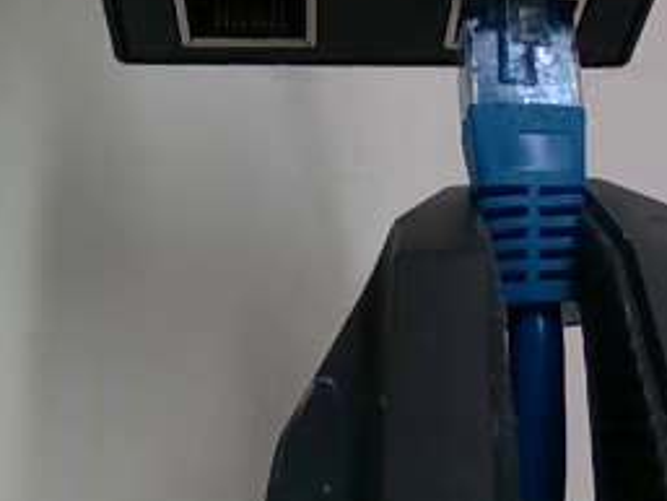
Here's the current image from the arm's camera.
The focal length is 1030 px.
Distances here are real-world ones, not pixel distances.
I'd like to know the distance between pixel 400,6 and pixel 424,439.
56mm.

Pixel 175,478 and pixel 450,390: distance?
109mm.

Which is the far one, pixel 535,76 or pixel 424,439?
Pixel 535,76.

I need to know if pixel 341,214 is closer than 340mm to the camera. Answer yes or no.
Yes.

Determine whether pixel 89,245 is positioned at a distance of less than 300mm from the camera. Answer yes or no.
Yes.

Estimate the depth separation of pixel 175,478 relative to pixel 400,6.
62mm.

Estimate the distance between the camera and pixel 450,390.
67mm.

